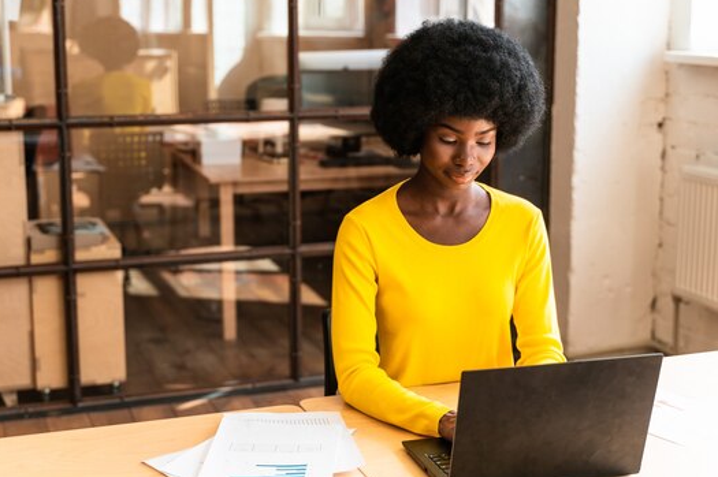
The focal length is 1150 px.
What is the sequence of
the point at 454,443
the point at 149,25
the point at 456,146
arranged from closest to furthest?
the point at 454,443, the point at 456,146, the point at 149,25

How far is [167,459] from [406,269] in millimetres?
619

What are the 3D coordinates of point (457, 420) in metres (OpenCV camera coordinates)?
(0.14, 0.26, 1.63)

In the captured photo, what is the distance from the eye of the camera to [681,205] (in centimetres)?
407

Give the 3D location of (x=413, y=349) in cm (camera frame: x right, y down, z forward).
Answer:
(11, 21, 224)

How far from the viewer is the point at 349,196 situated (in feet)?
13.2

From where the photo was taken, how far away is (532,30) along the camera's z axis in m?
4.15

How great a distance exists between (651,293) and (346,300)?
246 centimetres

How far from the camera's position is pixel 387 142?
236cm

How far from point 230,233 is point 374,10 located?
90 cm

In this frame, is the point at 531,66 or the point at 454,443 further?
the point at 531,66

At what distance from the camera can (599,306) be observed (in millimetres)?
4278

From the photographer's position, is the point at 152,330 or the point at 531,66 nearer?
the point at 531,66

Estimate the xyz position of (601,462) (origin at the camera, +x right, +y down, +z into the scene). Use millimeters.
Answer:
(365, 338, 1741)

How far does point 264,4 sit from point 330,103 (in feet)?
1.32

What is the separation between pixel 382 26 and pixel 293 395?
131cm

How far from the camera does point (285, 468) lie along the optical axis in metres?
1.76

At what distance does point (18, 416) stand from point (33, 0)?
1325 millimetres

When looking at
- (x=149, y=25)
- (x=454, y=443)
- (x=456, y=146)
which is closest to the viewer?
(x=454, y=443)

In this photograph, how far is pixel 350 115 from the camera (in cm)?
394

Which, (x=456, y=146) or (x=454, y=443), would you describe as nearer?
(x=454, y=443)

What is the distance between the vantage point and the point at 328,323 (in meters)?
2.31

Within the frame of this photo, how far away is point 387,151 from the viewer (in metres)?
4.03
